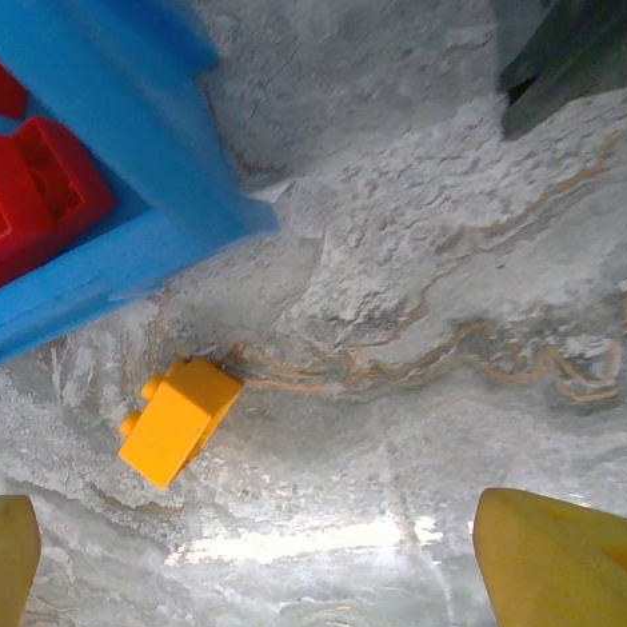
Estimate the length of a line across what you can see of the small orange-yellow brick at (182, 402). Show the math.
Real span ≈ 4.3 cm
Edges: (136, 469), (211, 362)
Span in the image = √((211 − 136)² + (469 − 362)²) = 131 px
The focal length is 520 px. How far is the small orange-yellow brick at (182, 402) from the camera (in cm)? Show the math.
Distance from the camera = focal length × real span ÷ span in the image = 520 × 4.3 ÷ 131 = 17.1 cm
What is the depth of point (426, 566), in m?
0.176
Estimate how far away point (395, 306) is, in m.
0.165
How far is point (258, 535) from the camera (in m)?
0.192
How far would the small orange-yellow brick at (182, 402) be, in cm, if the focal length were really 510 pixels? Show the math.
Distance from the camera = focal length × real span ÷ span in the image = 510 × 4.3 ÷ 131 = 16.7 cm
